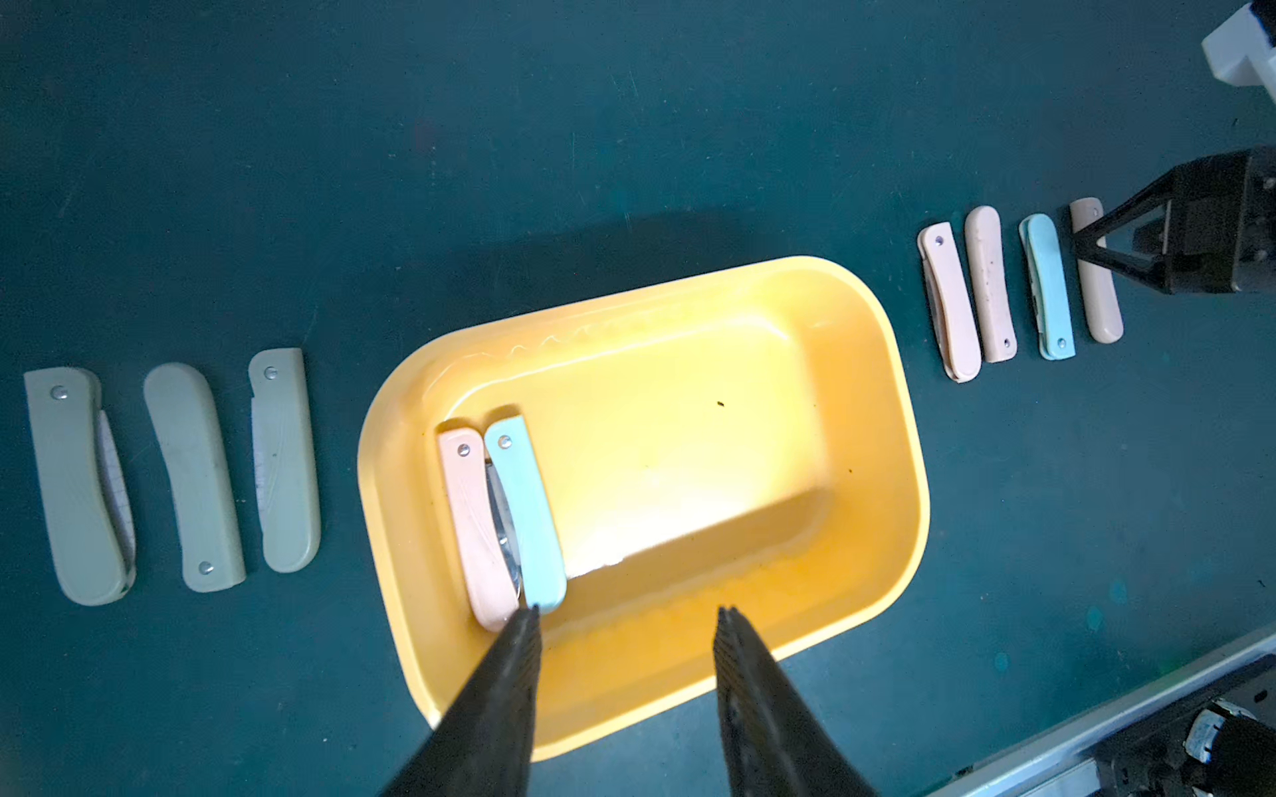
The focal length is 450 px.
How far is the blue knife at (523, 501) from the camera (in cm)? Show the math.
Physical size ≈ 9.4 cm
Endpoints: (501, 421), (553, 610)
Size in pixels = √((553 - 501)² + (610 - 421)²) = 196 px
Distance = focal length · physical size / size in pixels = 450 · 9.4 / 196 = 21.6 cm
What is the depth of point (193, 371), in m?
0.208
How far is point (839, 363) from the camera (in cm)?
23.5
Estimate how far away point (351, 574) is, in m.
0.221
